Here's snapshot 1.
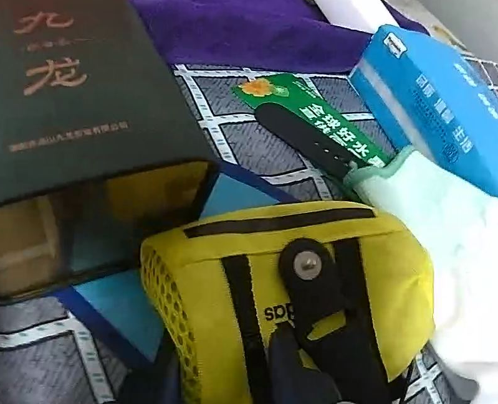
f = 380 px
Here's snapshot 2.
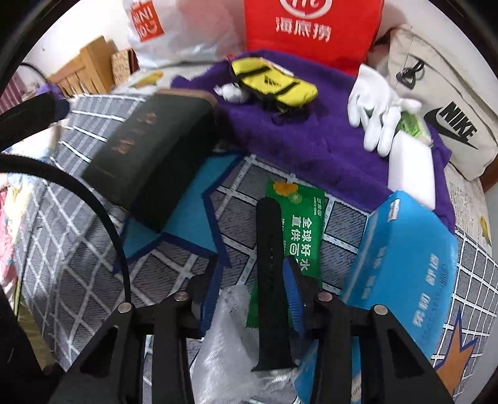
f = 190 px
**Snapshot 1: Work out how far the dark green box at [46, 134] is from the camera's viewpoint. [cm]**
~8.6 cm

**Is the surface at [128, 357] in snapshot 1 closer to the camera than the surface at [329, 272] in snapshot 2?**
yes

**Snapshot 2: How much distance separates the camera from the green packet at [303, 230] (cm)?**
~15.3 cm

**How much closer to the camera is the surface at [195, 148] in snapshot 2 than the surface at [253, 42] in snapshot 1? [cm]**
6.2 cm

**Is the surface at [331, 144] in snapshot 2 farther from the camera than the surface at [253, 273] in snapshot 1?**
yes

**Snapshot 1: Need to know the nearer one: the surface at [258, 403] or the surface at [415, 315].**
the surface at [258, 403]

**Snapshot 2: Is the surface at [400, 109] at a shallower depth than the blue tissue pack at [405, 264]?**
no

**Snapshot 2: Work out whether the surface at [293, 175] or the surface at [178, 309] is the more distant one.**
the surface at [293, 175]

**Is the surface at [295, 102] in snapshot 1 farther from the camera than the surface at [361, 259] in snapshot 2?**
yes

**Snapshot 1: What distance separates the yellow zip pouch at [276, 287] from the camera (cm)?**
~11.8 cm

